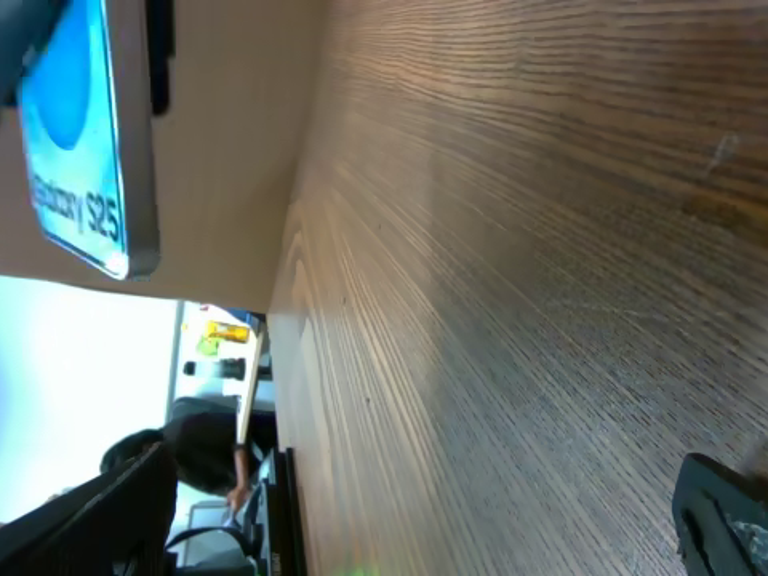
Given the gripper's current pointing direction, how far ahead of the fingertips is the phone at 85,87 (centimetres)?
About 3.6 cm.
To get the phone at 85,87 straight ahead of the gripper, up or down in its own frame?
Up.
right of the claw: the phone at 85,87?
No.
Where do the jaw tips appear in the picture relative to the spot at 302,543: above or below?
Above.
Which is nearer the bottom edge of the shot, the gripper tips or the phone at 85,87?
The gripper tips.
